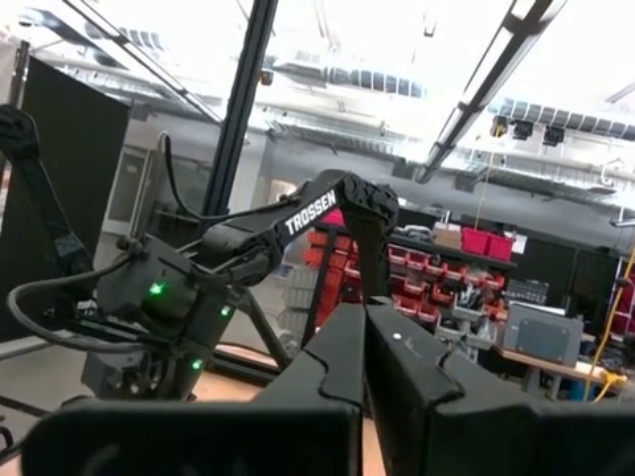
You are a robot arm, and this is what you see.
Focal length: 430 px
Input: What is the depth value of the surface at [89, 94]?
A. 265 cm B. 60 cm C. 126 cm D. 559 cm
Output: A
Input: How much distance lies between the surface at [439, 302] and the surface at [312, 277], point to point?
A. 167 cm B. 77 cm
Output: B
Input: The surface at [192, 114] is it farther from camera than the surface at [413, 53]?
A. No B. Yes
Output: B
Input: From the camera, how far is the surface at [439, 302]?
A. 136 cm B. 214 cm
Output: B
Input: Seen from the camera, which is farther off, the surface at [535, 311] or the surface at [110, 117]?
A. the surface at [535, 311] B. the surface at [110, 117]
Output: B
